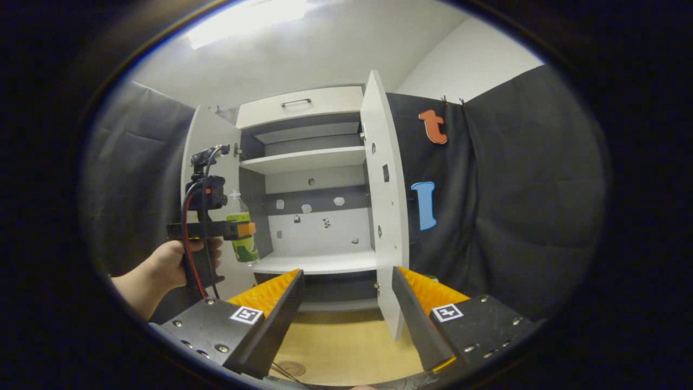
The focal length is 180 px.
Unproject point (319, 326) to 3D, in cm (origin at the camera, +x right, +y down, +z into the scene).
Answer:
(-12.2, 64.2, 56.7)

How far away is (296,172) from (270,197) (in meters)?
0.198

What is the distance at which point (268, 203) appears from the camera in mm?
829

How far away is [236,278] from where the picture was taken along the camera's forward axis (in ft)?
1.359

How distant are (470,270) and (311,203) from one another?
48.46 inches

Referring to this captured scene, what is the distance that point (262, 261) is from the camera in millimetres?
647

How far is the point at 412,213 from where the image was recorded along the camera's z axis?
0.923 m

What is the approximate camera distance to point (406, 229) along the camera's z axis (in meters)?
0.295

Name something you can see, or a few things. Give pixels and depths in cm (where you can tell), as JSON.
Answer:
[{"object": "wooden tabletop", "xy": [346, 346]}, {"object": "cabinet", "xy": [308, 189], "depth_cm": 84.6}, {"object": "coaster", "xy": [292, 368]}]

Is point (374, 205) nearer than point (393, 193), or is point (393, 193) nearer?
point (393, 193)

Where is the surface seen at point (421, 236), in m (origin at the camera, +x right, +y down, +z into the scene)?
(0.436, 0.251, 0.933)

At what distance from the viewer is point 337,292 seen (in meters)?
0.713

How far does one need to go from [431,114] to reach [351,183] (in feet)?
2.564

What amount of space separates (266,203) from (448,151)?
1.131m

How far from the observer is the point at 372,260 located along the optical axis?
0.637 meters

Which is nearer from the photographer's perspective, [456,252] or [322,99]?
[322,99]

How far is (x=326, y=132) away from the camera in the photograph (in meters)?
0.761

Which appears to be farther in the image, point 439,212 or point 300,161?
point 439,212
